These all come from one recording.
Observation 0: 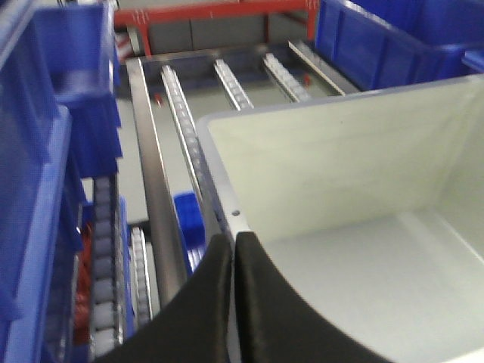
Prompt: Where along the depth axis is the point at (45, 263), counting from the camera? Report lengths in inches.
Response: 12.6

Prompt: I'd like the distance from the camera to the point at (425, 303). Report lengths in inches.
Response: 17.9

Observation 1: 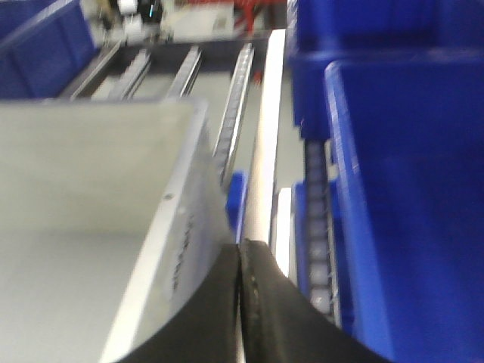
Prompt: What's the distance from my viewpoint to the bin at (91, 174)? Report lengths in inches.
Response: 17.9

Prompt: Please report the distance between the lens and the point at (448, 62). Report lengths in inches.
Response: 19.7

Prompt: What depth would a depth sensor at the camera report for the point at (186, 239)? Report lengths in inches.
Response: 12.3

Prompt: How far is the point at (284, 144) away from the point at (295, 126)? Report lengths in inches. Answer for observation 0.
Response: 0.9

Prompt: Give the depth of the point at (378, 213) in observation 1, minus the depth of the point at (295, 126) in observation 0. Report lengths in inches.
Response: 4.8

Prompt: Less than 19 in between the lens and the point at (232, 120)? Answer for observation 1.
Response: no

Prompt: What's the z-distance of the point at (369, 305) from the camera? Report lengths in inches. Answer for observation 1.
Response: 10.0

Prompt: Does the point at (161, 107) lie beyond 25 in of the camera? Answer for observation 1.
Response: no

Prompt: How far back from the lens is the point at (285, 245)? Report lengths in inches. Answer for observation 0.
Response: 20.6

